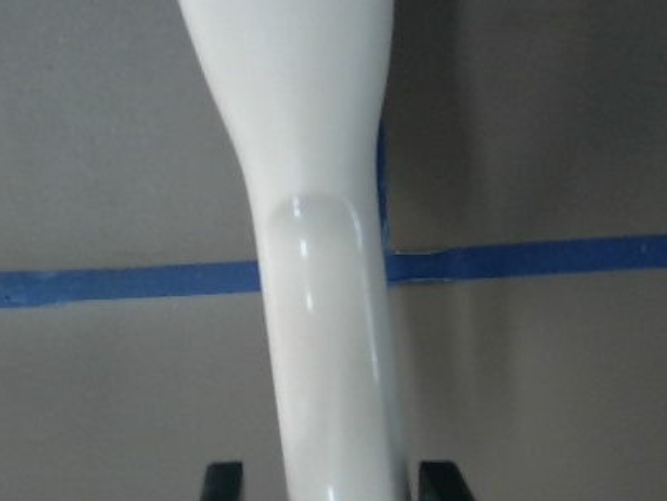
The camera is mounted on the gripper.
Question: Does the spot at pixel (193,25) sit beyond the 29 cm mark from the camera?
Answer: No

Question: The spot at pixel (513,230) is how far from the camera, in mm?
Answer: 202 mm

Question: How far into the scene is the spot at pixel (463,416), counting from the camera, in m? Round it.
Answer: 0.23 m

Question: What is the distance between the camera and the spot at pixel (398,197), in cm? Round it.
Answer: 20 cm

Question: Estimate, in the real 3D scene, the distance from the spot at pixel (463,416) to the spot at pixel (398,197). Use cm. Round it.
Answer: 7 cm

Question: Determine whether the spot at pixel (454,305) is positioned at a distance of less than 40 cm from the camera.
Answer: Yes

